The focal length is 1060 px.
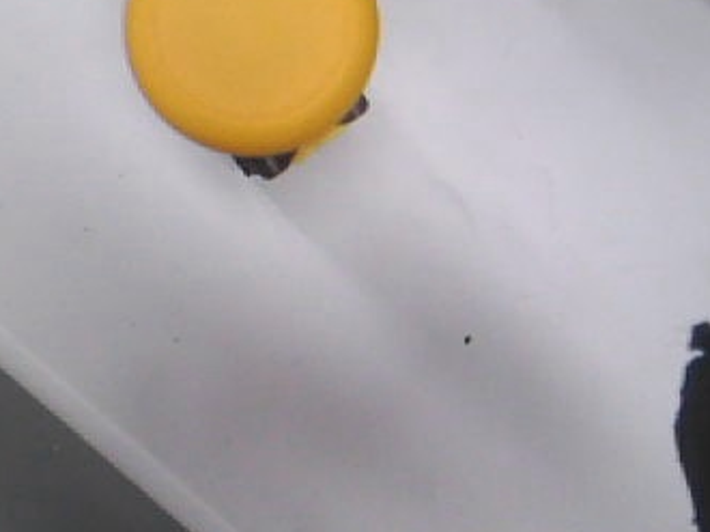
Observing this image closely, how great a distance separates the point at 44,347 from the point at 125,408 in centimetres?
2.1

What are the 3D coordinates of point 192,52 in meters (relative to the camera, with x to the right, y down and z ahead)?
(-0.024, -0.031, 0.151)

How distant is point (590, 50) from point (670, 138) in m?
0.026

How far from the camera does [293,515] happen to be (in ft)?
0.764

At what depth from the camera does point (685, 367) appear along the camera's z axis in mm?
241

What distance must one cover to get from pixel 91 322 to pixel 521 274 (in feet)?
0.306

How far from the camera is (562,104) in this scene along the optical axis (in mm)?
233

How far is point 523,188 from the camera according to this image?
0.765 ft

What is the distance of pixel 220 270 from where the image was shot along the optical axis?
228 millimetres

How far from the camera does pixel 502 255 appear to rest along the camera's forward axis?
0.234 meters

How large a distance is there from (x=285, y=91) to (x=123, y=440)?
0.105 m

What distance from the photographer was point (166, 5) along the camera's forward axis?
0.150 meters

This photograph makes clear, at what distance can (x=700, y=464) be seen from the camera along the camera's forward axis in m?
0.118

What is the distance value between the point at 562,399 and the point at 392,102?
0.075m

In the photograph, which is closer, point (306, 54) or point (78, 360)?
point (306, 54)

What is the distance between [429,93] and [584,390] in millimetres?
73

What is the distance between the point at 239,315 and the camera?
0.751 feet

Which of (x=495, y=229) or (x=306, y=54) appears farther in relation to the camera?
(x=495, y=229)

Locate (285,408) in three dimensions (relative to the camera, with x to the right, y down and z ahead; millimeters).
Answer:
(-15, 30, 231)

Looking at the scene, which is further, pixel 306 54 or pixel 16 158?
pixel 16 158

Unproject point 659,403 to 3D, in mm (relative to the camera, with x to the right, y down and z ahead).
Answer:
(66, 30, 239)
